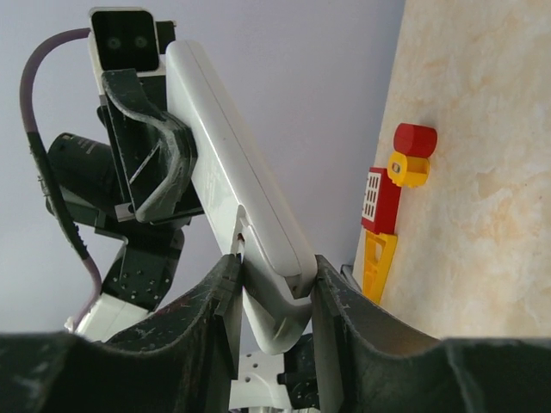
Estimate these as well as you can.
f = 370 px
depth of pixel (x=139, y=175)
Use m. 0.219m
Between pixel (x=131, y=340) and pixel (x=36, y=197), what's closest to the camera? pixel (x=131, y=340)
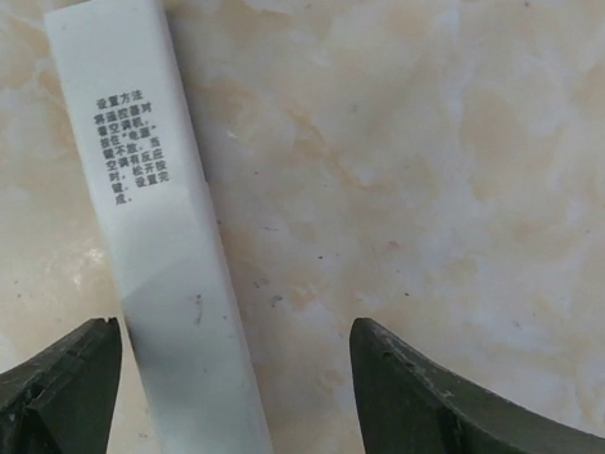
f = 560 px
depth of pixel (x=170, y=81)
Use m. 0.140m
